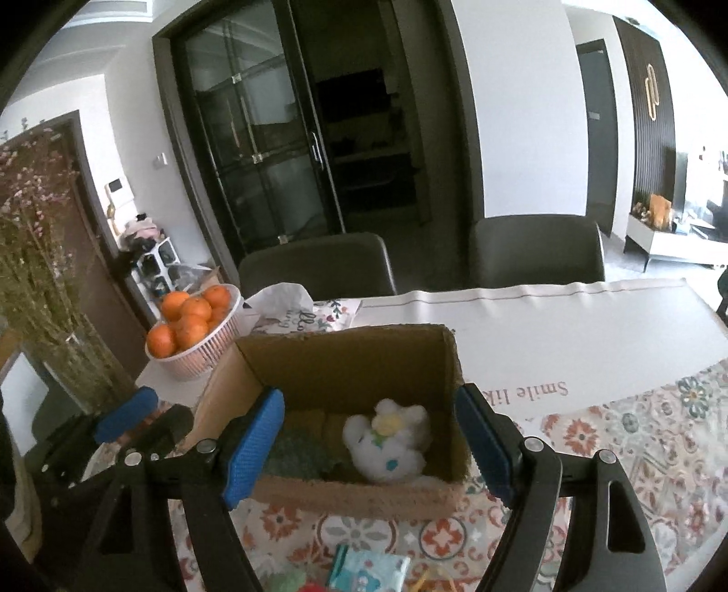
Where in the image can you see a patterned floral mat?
(646, 437)

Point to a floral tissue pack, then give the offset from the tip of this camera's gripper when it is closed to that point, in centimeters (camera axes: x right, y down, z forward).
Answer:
(298, 314), offset (-11.7, -3.4, 33.2)

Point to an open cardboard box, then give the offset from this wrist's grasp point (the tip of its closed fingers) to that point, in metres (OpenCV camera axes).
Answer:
[346, 360], offset (-0.023, 0.011, 0.155)

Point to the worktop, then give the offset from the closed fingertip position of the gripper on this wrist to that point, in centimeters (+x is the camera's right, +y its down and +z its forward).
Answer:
(569, 328), offset (34.8, -1.0, 26.6)

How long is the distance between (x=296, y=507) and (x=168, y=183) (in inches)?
71.93

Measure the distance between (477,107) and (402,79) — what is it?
439mm

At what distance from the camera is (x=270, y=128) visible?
1.16 metres

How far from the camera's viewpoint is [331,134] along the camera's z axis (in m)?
1.25

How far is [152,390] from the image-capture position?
14.6 centimetres

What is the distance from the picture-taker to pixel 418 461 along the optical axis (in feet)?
0.80

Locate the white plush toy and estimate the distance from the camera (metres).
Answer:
(389, 440), 0.254 metres

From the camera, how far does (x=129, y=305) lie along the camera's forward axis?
1494 millimetres

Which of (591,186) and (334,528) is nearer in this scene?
(334,528)

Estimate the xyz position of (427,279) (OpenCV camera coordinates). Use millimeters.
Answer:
(373, -213, 1747)

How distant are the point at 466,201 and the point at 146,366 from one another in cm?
150.8

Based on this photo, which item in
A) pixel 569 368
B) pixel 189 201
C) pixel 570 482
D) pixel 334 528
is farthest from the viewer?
pixel 189 201

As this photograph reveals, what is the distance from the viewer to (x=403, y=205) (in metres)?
1.48

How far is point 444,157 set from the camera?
4.133 ft

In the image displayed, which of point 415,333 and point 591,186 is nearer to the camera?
point 415,333

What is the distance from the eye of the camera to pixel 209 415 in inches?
9.04

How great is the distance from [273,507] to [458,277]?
1.65 metres

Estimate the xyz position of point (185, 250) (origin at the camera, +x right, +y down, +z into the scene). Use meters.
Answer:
(-1.208, -0.416, 1.544)
